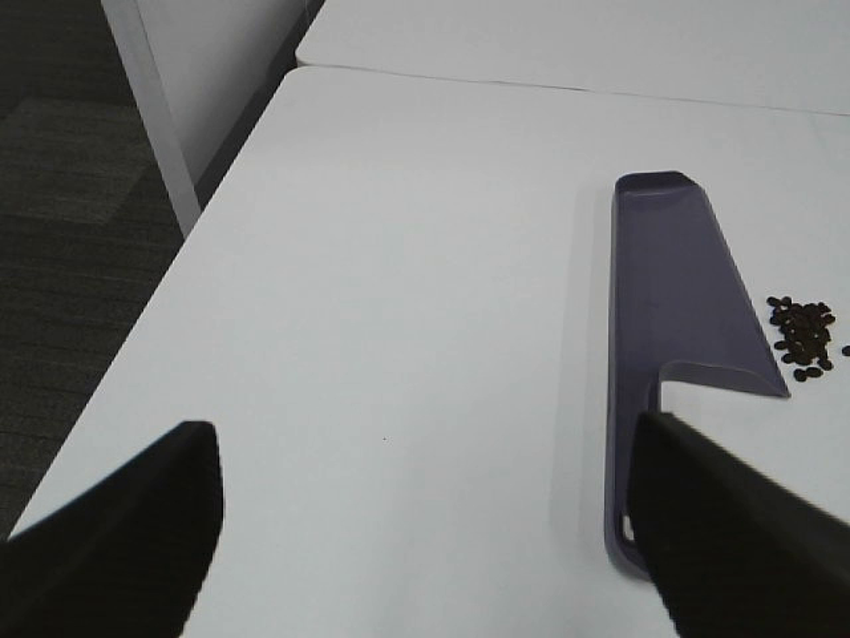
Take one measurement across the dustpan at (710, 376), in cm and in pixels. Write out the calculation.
Real size ≈ 12.2 cm
Edges: (609, 374), (782, 378)
Size in pixels = √((782 - 609)² + (378 - 374)²) = 173 px
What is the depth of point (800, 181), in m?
0.612
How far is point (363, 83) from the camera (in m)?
0.691
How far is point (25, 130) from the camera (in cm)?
180.8
